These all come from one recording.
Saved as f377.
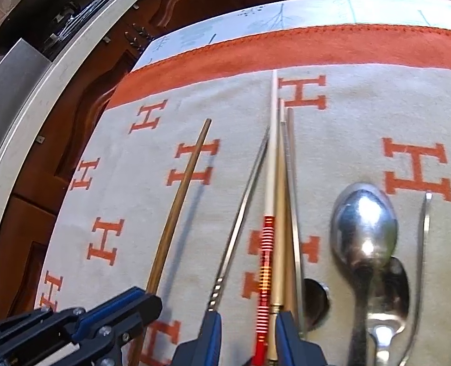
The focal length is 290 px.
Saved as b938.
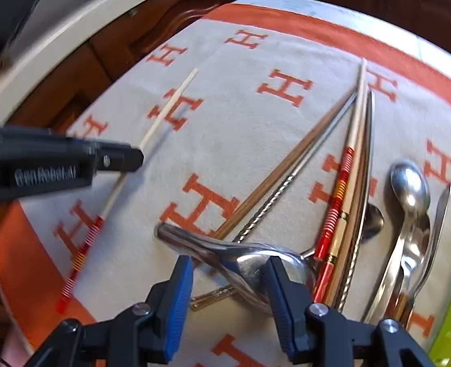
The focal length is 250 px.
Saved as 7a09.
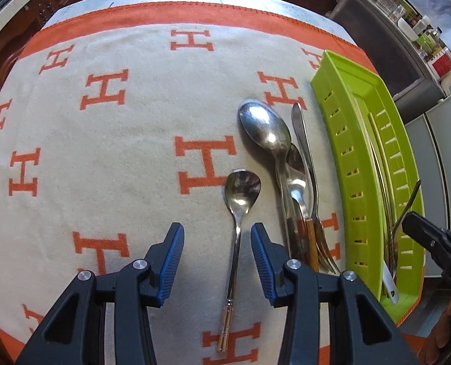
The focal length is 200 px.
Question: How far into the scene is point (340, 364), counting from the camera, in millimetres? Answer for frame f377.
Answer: 118

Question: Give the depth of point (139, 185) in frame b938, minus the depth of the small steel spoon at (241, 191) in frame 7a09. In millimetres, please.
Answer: 52

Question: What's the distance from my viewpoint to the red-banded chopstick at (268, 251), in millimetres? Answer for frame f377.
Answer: 161

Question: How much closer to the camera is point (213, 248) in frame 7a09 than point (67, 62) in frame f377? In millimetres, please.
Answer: 273

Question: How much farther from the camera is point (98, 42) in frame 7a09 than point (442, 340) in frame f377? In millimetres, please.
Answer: 60

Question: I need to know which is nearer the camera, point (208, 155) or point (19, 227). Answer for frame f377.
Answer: point (208, 155)

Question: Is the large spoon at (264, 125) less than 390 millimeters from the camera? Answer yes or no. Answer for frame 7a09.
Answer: yes

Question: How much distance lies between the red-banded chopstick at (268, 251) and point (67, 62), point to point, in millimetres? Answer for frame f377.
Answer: 473

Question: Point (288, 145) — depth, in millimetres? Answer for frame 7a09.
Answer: 157

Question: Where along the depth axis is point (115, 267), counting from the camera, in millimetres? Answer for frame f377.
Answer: 229

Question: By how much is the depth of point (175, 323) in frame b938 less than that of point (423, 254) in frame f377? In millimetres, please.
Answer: 49

